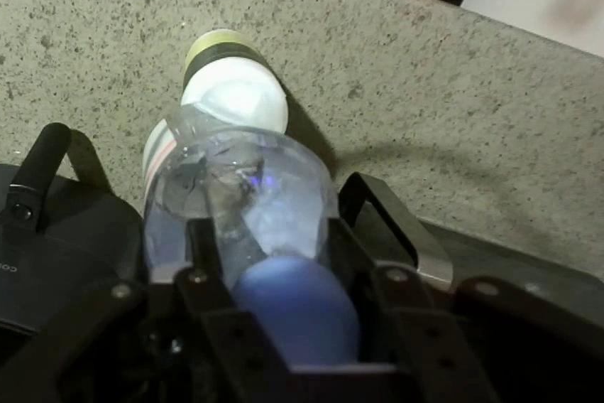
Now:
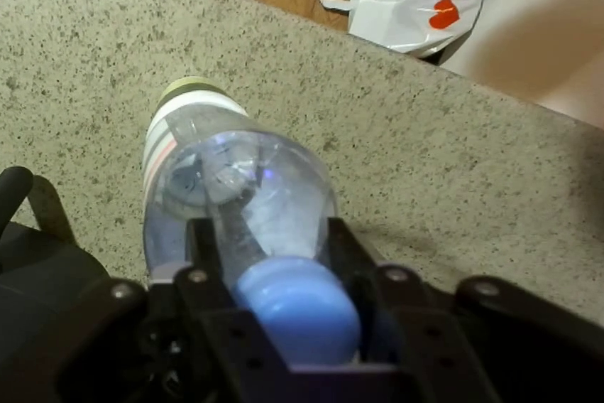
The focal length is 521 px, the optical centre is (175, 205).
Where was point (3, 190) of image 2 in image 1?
[45, 148]
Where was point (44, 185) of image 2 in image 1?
[80, 139]
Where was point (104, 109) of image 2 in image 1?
[135, 64]
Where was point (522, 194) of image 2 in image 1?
[543, 135]
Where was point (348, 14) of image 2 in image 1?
out of view
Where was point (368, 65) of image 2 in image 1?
[394, 12]
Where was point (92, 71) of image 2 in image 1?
[122, 27]
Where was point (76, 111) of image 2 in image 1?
[108, 67]
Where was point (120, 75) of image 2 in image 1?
[149, 30]
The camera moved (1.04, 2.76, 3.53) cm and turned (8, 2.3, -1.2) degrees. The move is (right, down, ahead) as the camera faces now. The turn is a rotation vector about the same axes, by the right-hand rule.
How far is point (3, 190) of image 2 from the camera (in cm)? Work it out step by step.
In image 1: (45, 148)
Lens distortion: small
Without the rotation = (45, 148) rotated by (-8, -2.3, 1.2) degrees = (24, 218)
Parallax in y = 218 - 190 = 28 px
Pixels from centre = 218 - 205 = 13 px
Depth = (focal length · move down - pixels from centre · move ahead) / parallax = (521 · 2.76 - 13 · 3.53) / 28 = (1437.96 - 45.89) / 28 = 1392.07 / 28 = 49.7 cm
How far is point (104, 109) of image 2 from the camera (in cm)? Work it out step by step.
In image 1: (135, 64)
Lens distortion: small
Without the rotation = (135, 64) rotated by (-8, -2.3, 1.2) degrees = (117, 138)
Parallax in y = 138 - 109 = 29 px
Pixels from centre = 138 - 205 = -67 px
Depth = (focal length · move down - pixels from centre · move ahead) / parallax = (521 · 2.76 - (-67) · 3.53) / 29 = (1437.96 - (-236.51)) / 29 = 1674.47 / 29 = 57.7 cm
